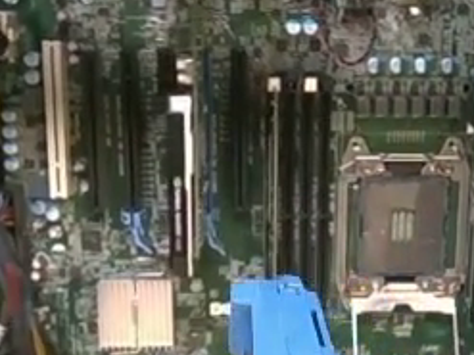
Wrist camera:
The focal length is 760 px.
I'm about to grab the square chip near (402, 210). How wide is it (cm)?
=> Around 5.2 centimetres.
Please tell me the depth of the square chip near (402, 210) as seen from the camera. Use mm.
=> Around 448 millimetres.
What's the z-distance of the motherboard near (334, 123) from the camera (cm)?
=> Around 43.8 centimetres.
